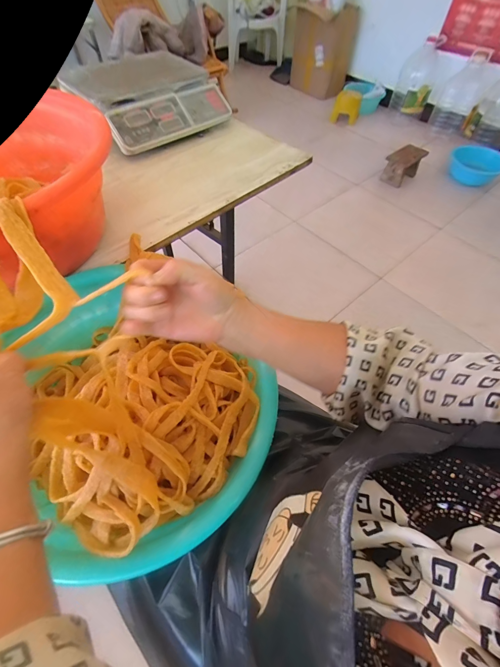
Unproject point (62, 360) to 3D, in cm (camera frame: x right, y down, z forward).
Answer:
(-18.4, 2.6, 29.3)

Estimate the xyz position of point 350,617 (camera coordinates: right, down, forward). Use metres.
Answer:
(0.049, 0.139, 0.146)

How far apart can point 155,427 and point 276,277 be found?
134.5 cm

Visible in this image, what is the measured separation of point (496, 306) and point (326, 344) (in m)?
1.494

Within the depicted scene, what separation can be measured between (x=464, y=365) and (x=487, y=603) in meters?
0.193

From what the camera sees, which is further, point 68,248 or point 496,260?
point 496,260

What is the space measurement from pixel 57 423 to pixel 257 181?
629 millimetres

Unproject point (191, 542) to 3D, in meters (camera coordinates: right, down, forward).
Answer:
(-0.070, 0.251, 0.359)

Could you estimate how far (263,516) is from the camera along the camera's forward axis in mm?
348

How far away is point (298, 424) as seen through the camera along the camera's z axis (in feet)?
1.688

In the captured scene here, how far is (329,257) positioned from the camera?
5.212ft

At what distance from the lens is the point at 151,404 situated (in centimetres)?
38.6

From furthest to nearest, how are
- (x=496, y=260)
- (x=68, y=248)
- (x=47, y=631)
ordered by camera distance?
1. (x=496, y=260)
2. (x=68, y=248)
3. (x=47, y=631)

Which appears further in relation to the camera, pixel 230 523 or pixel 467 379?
pixel 230 523

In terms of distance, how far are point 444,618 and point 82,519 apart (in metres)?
0.378

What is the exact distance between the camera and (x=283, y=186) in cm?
215.6

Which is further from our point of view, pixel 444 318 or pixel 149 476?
pixel 444 318

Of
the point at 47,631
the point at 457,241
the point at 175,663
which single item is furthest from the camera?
the point at 457,241

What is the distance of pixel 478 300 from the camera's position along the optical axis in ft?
4.595

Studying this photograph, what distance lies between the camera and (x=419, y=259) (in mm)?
1565

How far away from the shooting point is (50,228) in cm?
41.5

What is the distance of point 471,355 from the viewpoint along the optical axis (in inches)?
10.96

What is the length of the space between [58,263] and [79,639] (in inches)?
17.57
